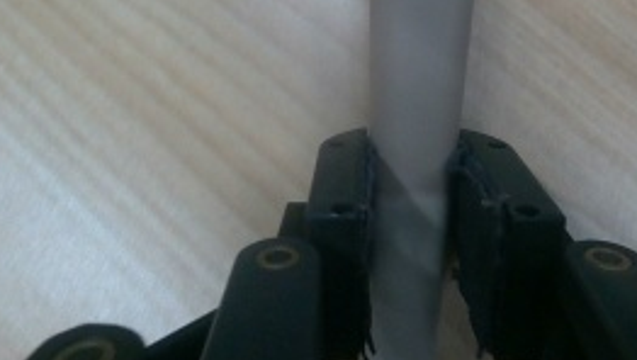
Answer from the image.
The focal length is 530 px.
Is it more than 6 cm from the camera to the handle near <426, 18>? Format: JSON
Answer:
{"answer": true}
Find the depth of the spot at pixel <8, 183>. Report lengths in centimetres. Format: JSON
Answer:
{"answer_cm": 11.6}
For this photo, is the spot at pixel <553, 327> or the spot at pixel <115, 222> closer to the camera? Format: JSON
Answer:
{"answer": "spot at pixel <553, 327>"}
